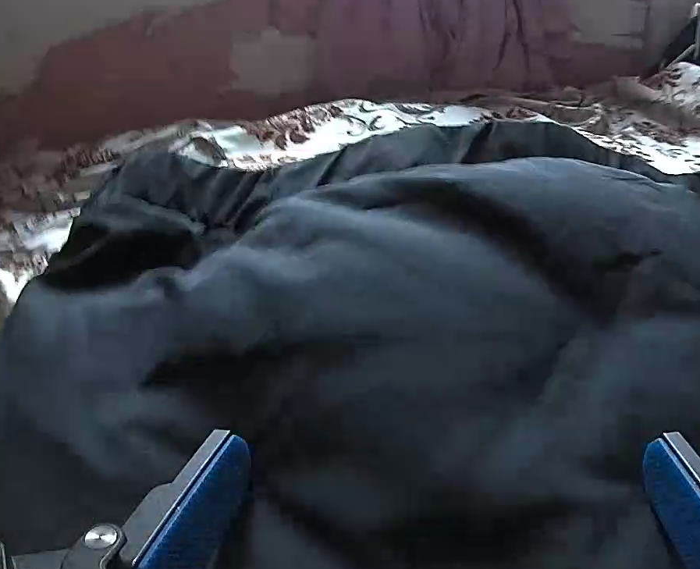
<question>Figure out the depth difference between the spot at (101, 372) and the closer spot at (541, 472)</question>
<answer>approximately 33 mm</answer>
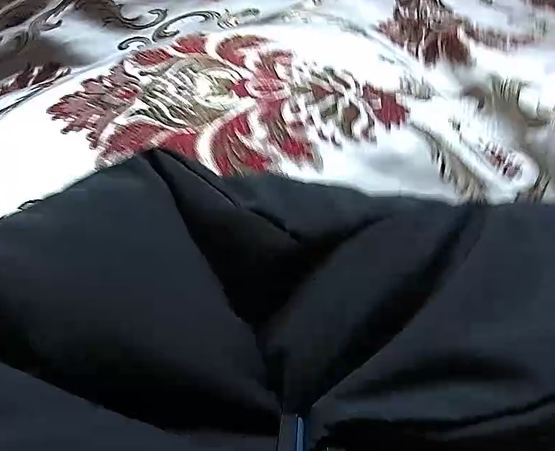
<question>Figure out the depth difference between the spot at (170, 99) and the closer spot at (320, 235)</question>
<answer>approximately 92 mm</answer>
